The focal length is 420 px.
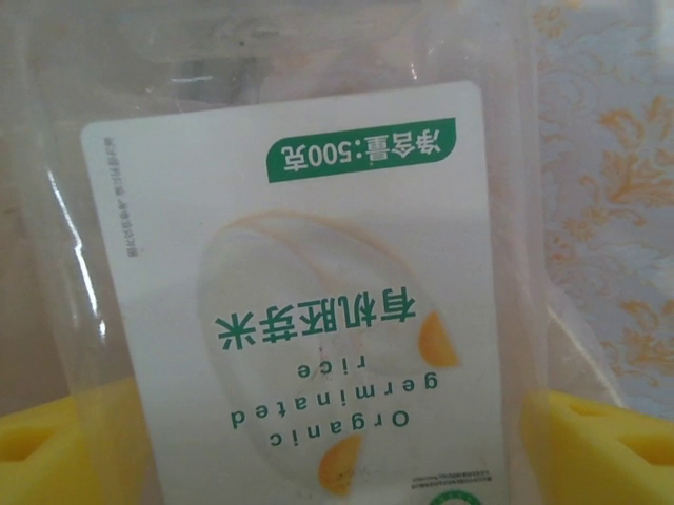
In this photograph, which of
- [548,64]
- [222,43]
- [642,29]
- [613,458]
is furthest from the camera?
[548,64]

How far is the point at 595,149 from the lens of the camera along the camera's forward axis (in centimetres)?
17.9

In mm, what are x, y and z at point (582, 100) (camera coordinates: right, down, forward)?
(106, -65, 173)

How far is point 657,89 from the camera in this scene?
0.16m

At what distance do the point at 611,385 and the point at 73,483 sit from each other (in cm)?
26.1

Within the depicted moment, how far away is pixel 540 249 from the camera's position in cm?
21.0

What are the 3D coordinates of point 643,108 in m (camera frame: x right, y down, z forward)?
(0.124, -0.057, 0.163)

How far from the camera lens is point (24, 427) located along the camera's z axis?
0.234 ft

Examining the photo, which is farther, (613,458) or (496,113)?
(496,113)

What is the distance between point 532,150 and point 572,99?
0.084 ft

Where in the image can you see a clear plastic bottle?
[316,295]

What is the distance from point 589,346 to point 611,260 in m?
0.06

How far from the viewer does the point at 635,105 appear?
164 millimetres

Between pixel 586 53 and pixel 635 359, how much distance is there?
6.14 inches

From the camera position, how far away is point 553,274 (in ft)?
0.72

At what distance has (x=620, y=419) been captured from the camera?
0.242 ft

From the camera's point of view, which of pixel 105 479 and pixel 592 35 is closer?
pixel 105 479

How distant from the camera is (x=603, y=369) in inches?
9.00
